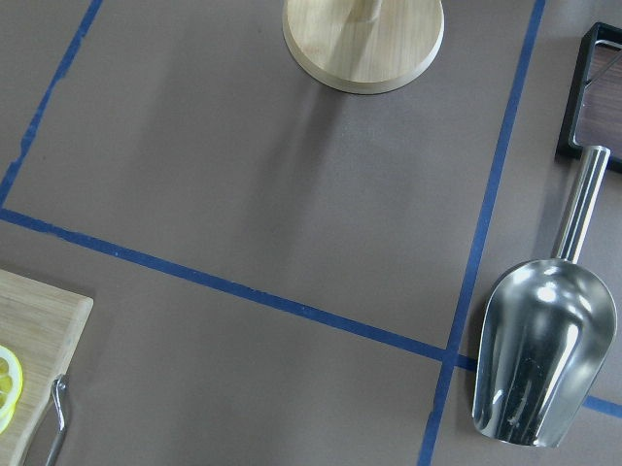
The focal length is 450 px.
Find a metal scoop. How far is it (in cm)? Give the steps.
Pixel: (539, 358)
Edge pixels: (524, 445), (586, 147)
Size in the image = sqrt((586 - 524)**2 + (445 - 147)**2) = 304 px
Real size ~ 23.2 cm
Distance = focal length * real size / size in the image = 450 * 23.2 / 304 = 34.3 cm
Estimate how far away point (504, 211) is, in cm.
38.8
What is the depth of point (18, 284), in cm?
35.1
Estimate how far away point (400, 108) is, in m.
0.41
